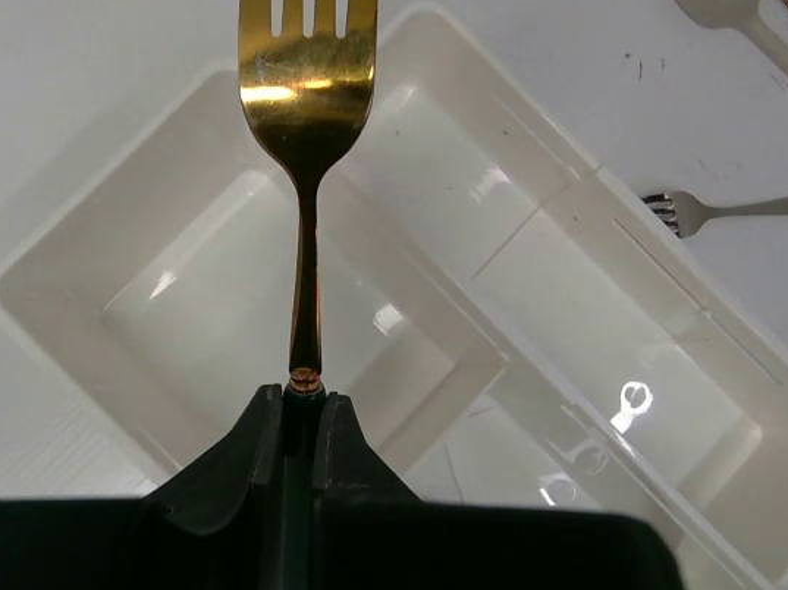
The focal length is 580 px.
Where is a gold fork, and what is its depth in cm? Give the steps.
Location: (307, 87)
Opposite edges: (308, 37), (308, 392)
Size in pixels = 392 - 37 = 355 px
Actual size ≈ 7.3 cm
Depth = focal length · actual size / size in pixels = 580 · 7.3 / 355 = 11.9 cm
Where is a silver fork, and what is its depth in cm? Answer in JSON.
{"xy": [680, 210], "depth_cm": 33.4}
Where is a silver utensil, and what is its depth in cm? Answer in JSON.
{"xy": [709, 12], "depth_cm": 33.4}
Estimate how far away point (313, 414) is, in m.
0.128
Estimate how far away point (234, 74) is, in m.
0.245
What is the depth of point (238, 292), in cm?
31.2
